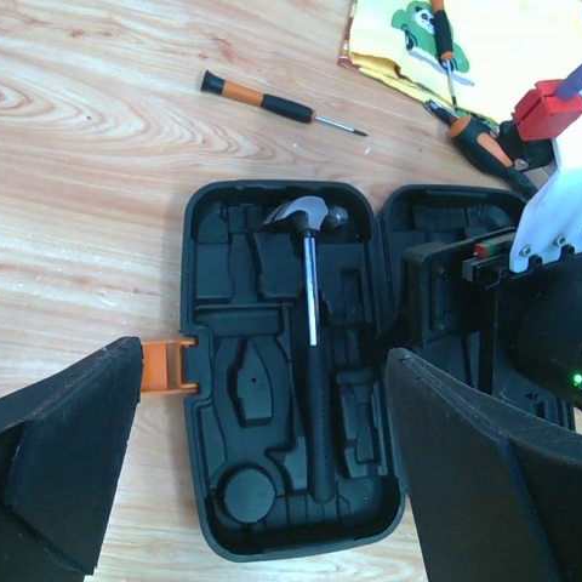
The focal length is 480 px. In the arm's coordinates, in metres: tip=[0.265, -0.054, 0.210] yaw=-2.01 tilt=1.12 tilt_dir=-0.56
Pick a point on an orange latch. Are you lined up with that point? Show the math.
Orange latch: at (164, 381)
Spot straight below the gripper: (203, 379)
Offset right in the picture ≈ -0.023 m
Offset up in the picture ≈ -0.001 m
Picture right, in the arm's axes = (cos(yaw), sin(yaw)) = (cos(-2.01), sin(-2.01)) = (-0.425, -0.905)
Picture up, in the arm's axes = (-sin(yaw), cos(yaw)) = (0.905, -0.425)
Move = offset right × picture right + offset up × picture up = -0.023 × (-0.425, -0.905) + (-0.001) × (0.905, -0.425) = (0.009, 0.021) m
Goal = tip + move = (0.265, -0.054) + (0.009, 0.021) = (0.274, -0.033) m
Distance to move = √(0.009² + 0.021²) = 0.023 m
Lined up (within 0.02 m)? 0.023 ≥ 0.02, so no
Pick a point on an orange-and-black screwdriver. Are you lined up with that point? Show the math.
Orange-and-black screwdriver: at (279, 106)
Spot straight below the gripper: (203, 379)
Offset right in the picture ≈ 0.052 m
Offset up in the picture ≈ 0.218 m
Picture right, in the arm's axes = (cos(yaw), sin(yaw)) = (cos(-2.01), sin(-2.01)) = (-0.425, -0.905)
Picture up, in the arm's axes = (-sin(yaw), cos(yaw)) = (0.905, -0.425)
Move = offset right × picture right + offset up × picture up = 0.052 × (-0.425, -0.905) + 0.218 × (0.905, -0.425) = (0.175, -0.140) m
Goal = tip + move = (0.265, -0.054) + (0.175, -0.140) = (0.440, -0.194) m
Distance to move = √(0.175² + (-0.140)²) = 0.224 m
Lined up (within 0.02 m)? 0.224 ≥ 0.02, so no
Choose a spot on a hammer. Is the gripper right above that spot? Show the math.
Hammer: at (309, 215)
Spot straight below the gripper: (203, 379)
Offset right in the picture ≈ 0.068 m
Offset up in the picture ≈ 0.116 m
Picture right, in the arm's axes = (cos(yaw), sin(yaw)) = (cos(-2.01), sin(-2.01)) = (-0.425, -0.905)
Picture up, in the arm's axes = (-sin(yaw), cos(yaw)) = (0.905, -0.425)
Move = offset right × picture right + offset up × picture up = 0.068 × (-0.425, -0.905) + 0.116 × (0.905, -0.425) = (0.076, -0.111) m
Goal = tip + move = (0.265, -0.054) + (0.076, -0.111) = (0.341, -0.165) m
Distance to move = √(0.076² + (-0.111)²) = 0.135 m
Lined up (within 0.02 m)? 0.135 ≥ 0.02, so no
